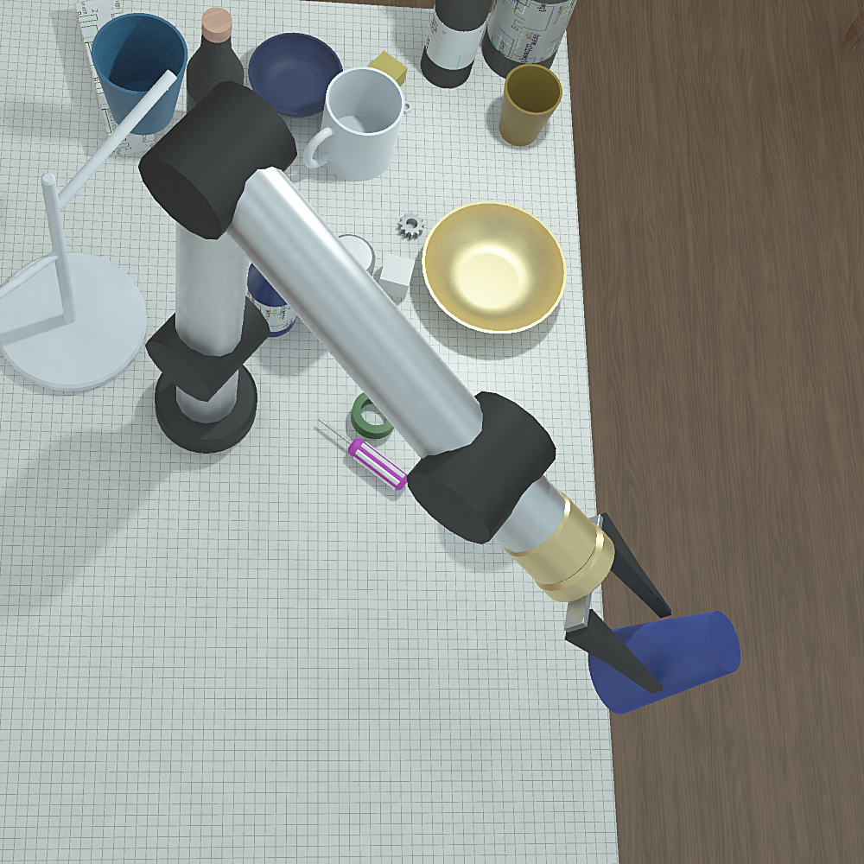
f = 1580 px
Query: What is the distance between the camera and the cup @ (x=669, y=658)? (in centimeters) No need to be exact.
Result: 132
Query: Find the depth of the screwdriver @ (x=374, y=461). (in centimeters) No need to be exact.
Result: 165
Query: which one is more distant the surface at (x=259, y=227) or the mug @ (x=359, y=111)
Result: mug @ (x=359, y=111)
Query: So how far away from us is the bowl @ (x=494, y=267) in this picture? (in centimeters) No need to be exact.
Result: 177
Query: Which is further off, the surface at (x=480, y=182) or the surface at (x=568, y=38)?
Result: surface at (x=568, y=38)
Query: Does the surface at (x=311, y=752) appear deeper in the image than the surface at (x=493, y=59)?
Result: No.
